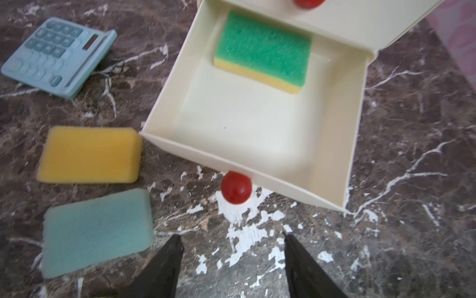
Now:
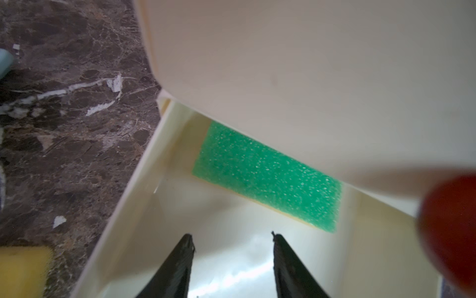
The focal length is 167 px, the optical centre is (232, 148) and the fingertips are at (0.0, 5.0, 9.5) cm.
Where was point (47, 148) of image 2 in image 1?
[132, 87]
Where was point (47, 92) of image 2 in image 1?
[129, 58]
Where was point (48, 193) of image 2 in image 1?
[136, 109]
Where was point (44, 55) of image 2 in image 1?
[125, 39]
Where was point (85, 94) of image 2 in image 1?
[148, 57]
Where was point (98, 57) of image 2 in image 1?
[152, 36]
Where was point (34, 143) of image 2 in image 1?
[126, 84]
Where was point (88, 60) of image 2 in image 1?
[147, 39]
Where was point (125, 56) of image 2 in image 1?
[167, 34]
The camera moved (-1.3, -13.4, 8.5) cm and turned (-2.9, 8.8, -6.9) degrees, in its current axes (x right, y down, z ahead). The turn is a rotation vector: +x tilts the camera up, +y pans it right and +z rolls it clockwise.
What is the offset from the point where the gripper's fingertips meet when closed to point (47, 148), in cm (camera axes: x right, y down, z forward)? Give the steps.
Match in image 1: (132, 87)
Lens distortion: small
Without the rotation = (132, 87) rotated by (2.9, -8.8, 6.9) degrees = (101, 55)
Parallax in y = 55 - 148 = -93 px
Pixels from centre = 55 - 148 = -93 px
Depth = (focal length · move down - pixels from centre · move ahead) / parallax = (167 · (-13.4) - (-93) · 8.5) / (-93) = (-2237.8 - (-790.5)) / (-93) = -1447.3 / (-93) = 15.6 cm
Right of the camera = (x - centre x) · depth / focal length = (47 - 232) · 15.6 / 167 = -17.3 cm
Down from the camera = (y - centre y) · depth / focal length = (148 - 148) · 15.6 / 167 = 0.0 cm
Offset = (right, down, depth) - fingertips = (-17.3, 0.0, 15.6) - (0.0, 5.0, 9.5) = (-17.3, -5.0, 6.1) cm
If I closed now, would that point be between the fingertips? no
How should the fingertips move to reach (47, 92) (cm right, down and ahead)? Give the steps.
Match in image 1: (129, 58)
Lens distortion: small, but non-square pixels can throw off triangulation
Depth ≈ 17.5 cm
Right of the camera ≈ -19.5 cm
Down from the camera ≈ -5.5 cm
Offset = (right, down, depth) - fingertips = (-19.5, -5.5, 17.5) - (0.0, 5.0, 9.5) = (-19.5, -10.5, 8.0) cm
If I closed now, would that point be between the fingertips? no
